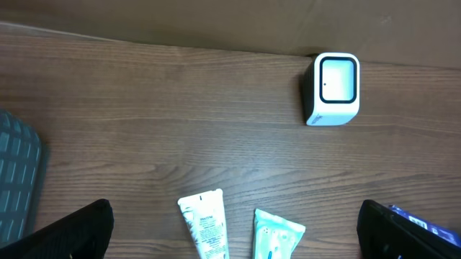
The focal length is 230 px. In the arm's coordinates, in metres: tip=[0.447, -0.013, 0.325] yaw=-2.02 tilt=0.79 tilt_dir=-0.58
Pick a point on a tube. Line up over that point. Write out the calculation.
Tube: at (202, 205)
Going straight down, the gripper lands at: (206, 209)
Error right in the picture ≈ -0.007 m
Error up in the picture ≈ 0.007 m
Picture right, in the arm's axes = (cos(yaw), sin(yaw)) = (cos(-2.02), sin(-2.02)) = (-0.434, -0.901)
Picture up, in the arm's axes = (-sin(yaw), cos(yaw)) = (0.901, -0.434)
Move = error right · picture right + error up · picture up = -0.007 · (-0.434, -0.901) + 0.007 · (0.901, -0.434) = (0.009, 0.003) m
Target = tip + move = (0.447, -0.013) + (0.009, 0.003) = (0.456, -0.010) m
Distance to move = √(0.009² + 0.003²) = 0.009 m
Lined up before the move (within 0.02 m)? 0.009 < 0.02, so yes
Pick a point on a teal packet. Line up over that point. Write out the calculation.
Teal packet: at (279, 233)
Going straight down, the gripper lands at: (206, 209)
Error right in the picture ≈ 0.122 m
Error up in the picture ≈ -0.037 m
Picture right, in the arm's axes = (cos(yaw), sin(yaw)) = (cos(-2.02), sin(-2.02)) = (-0.434, -0.901)
Picture up, in the arm's axes = (-sin(yaw), cos(yaw)) = (0.901, -0.434)
Move = error right · picture right + error up · picture up = 0.122 · (-0.434, -0.901) + (-0.037) · (0.901, -0.434) = (-0.086, -0.094) m
Target = tip + move = (0.447, -0.013) + (-0.086, -0.094) = (0.361, -0.107) m
Distance to move = √((-0.086)² + (-0.094)²) = 0.127 m
Lined up before the move (within 0.02 m)? 0.127 ≥ 0.02, so no
